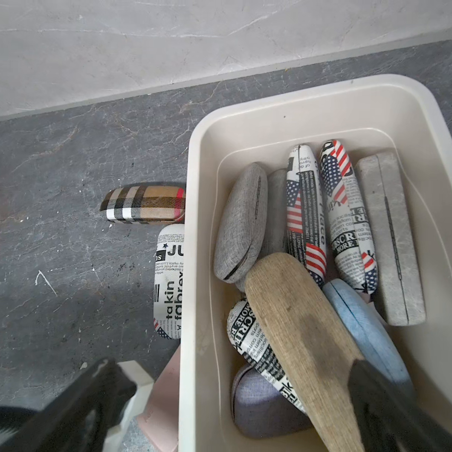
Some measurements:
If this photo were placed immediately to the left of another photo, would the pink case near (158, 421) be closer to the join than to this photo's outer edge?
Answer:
no
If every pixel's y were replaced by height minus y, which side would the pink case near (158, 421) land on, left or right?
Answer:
left
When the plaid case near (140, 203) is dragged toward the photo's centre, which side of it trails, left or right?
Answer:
left
